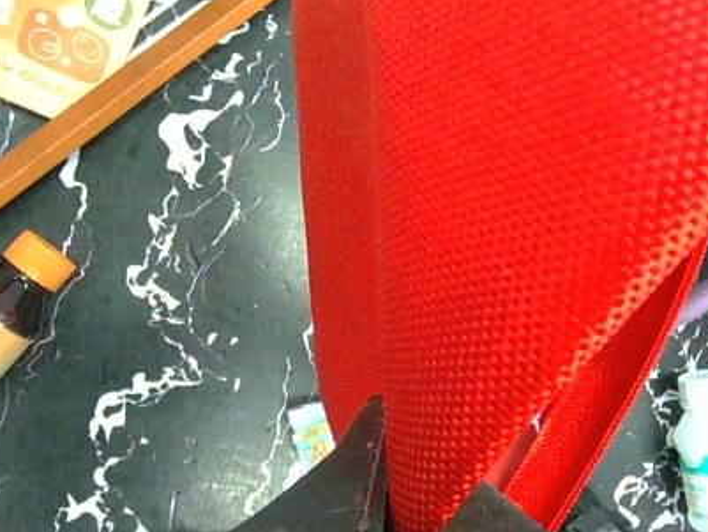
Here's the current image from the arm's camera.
Operator: Give me the depth of the surface at (168, 68). [cm]
Robot: ~35.8 cm
Operator: Depth to the surface at (677, 209), please. [cm]
Robot: ~5.7 cm
Operator: depth from camera for the surface at (511, 179)
[cm]
Robot: ~6.6 cm
Operator: Nearer to camera: the surface at (465, 98), or the surface at (163, 490)?
Robot: The surface at (465, 98)
Operator: depth from camera for the surface at (27, 126)
[cm]
Robot: ~36.3 cm
Operator: distance camera the surface at (442, 6)
[cm]
Robot: ~7.4 cm
